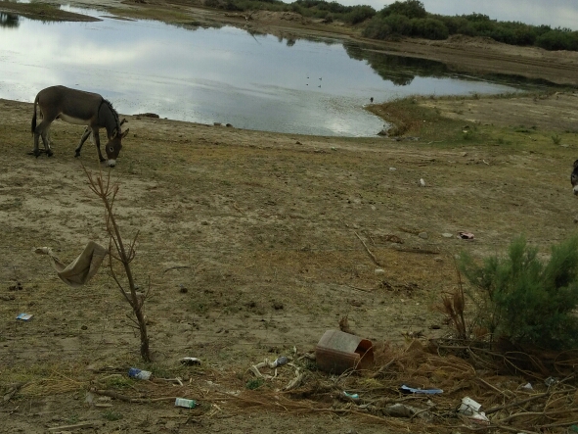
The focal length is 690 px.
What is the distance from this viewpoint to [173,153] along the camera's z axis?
16.7m

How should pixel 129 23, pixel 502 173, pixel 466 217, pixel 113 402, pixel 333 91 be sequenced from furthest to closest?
pixel 129 23 → pixel 333 91 → pixel 502 173 → pixel 466 217 → pixel 113 402

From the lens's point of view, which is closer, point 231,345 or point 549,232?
point 231,345

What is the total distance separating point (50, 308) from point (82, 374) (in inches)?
68.5

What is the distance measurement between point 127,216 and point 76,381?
18.0 feet

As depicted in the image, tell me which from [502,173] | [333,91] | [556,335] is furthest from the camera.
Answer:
[333,91]

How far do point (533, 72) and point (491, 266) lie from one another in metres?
56.4

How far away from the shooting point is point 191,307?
8.62 meters

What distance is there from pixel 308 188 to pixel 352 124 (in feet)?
41.8

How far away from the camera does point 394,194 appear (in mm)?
15154

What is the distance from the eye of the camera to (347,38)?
77.2 metres

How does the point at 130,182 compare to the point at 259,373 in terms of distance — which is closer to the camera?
the point at 259,373

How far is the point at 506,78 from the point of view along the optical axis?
51510mm

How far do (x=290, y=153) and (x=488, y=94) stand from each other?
23.3m

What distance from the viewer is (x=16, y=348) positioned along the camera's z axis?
7048mm

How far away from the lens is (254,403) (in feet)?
20.5

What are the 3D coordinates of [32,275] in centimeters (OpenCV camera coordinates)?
(-325, 73, 891)

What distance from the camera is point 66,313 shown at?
26.3ft

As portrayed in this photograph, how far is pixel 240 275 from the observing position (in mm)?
9822

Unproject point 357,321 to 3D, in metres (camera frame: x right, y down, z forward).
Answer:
(0.85, 1.28, 8.73)

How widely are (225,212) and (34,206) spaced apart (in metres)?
3.23

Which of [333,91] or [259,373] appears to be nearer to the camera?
[259,373]

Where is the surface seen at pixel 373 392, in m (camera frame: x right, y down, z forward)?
(0.79, 1.63, 6.65)
